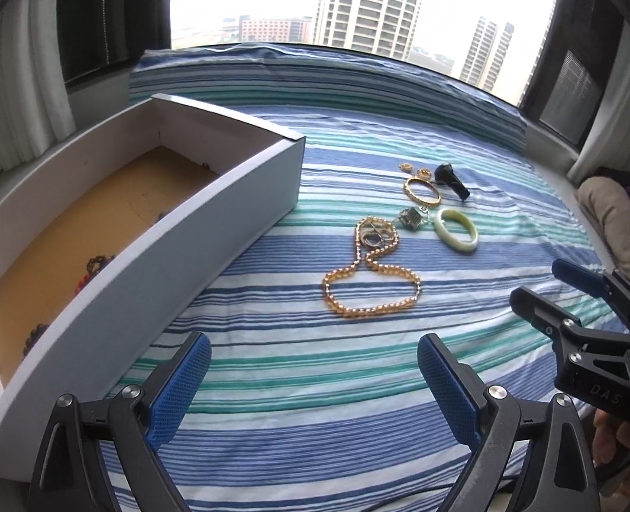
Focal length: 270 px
How much greater is the camera distance to the black clip at pixel [451, 180] than to the white box at pixel [237, 191], in centimetres? Tell me briefly.
Roughly 18.5 centimeters.
Looking at this photo, would you say the striped cloth at pixel [315, 407] is nearer to the camera than the small metal lattice charm at pixel [409, 219]?
Yes.
Would you say the surface at [299, 250] sits under 50 centimeters away from the camera?
Yes.
I want to know how far the small metal lattice charm at pixel [409, 219] is from the black clip at pixel [451, 180]. Report lengths in centimetres. Tell me briefly.
About 14.6 centimeters apart.
i need the depth for the surface at [402, 481]
Report lengths in centimetres. Tell me briefly.
The camera is 15.9 centimeters from the surface at [402, 481].
What is the distance between the striped cloth at pixel [315, 407] and the surface at [463, 96], measured point to point, in centimetres? Tell me briefly.
Roughly 81.7 centimeters.
